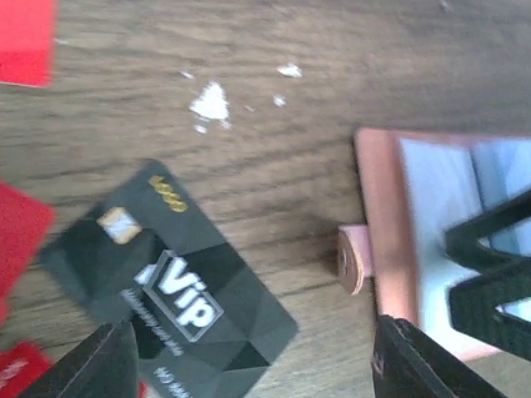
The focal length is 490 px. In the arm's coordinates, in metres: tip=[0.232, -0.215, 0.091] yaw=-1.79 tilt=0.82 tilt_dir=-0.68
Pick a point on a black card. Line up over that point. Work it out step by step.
Black card: at (144, 260)
Spot straight below the gripper: (155, 334)
Offset right in the image ~ -0.005 m
Offset up in the image ~ 0.024 m
Image right, in the arm's axes = (cos(yaw), sin(yaw)) = (cos(-1.79), sin(-1.79)) = (-0.217, -0.976)
Image up, in the arm's axes = (-sin(yaw), cos(yaw)) = (0.976, -0.217)
Move = offset right * image right + offset up * image up = -0.005 * (-0.217, -0.976) + 0.024 * (0.976, -0.217) = (0.025, 0.000) m
Target = tip + move = (0.232, -0.215) + (0.025, 0.000) = (0.257, -0.215) m
Length of the move = sqrt(0.025**2 + 0.000**2) = 0.025 m
Lined up to begin with (within 0.02 m)? 0.025 >= 0.02, so no
